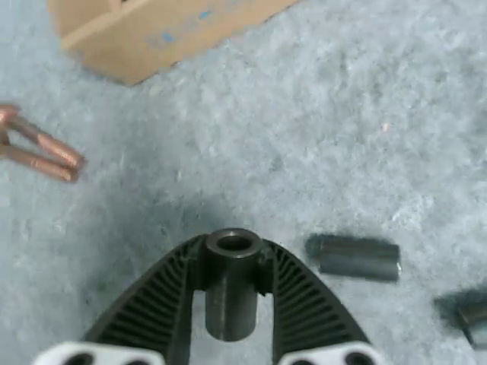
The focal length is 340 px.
Question: If the camera pans left, will the loose sleeve near (354,258) drift toward the middle of the frame? Answer in JSON.
Answer: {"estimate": "no"}

Question: If the loose sleeve near (354,258) were shoved sideways into the dark sleeve near (230,300), which side of the loose sleeve near (354,258) would take the hit, left or right, as the camera sees it? Answer in JSON.
Answer: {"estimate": "left"}

